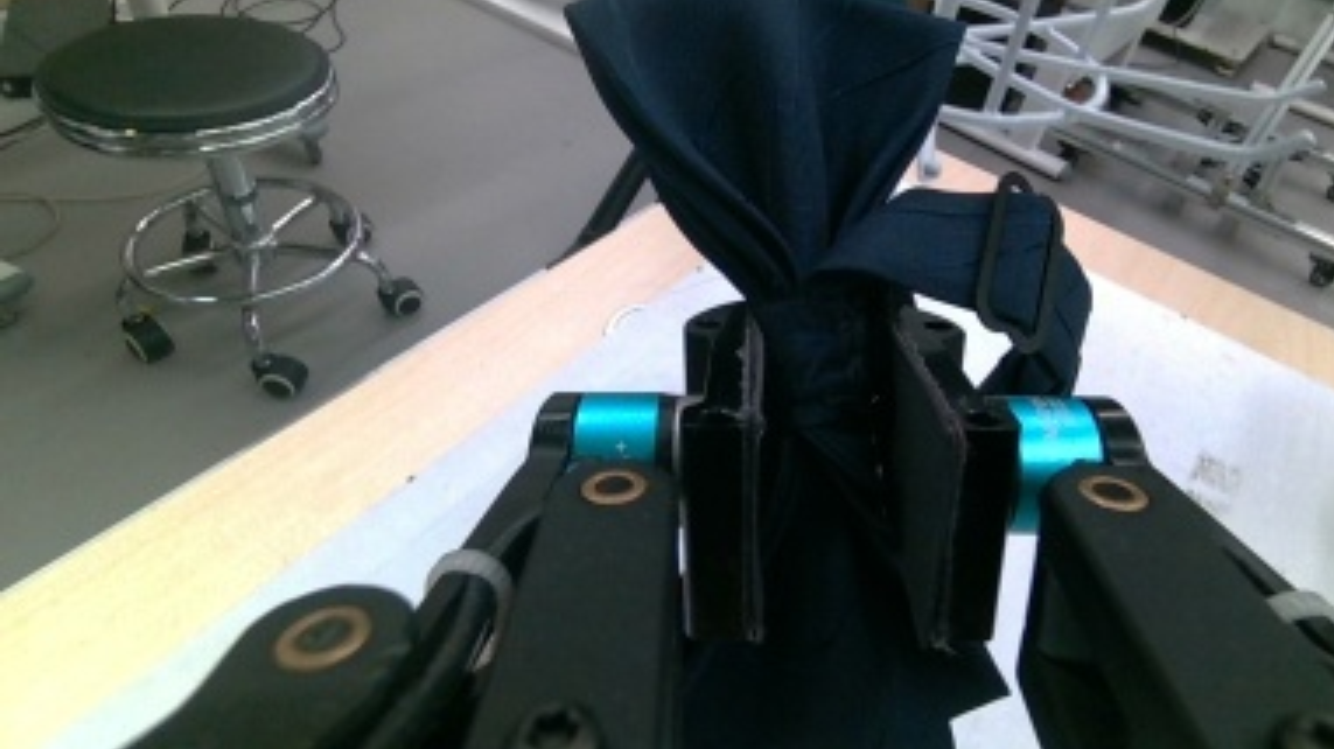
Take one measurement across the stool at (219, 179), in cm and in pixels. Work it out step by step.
Physical size ~ 52.1 cm
Edges: (157, 19), (301, 387)
Size in pixels = sqrt((301 - 157)**2 + (387 - 19)**2) = 395 px
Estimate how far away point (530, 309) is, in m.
0.432
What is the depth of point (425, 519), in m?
0.305
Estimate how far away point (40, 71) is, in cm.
87.6
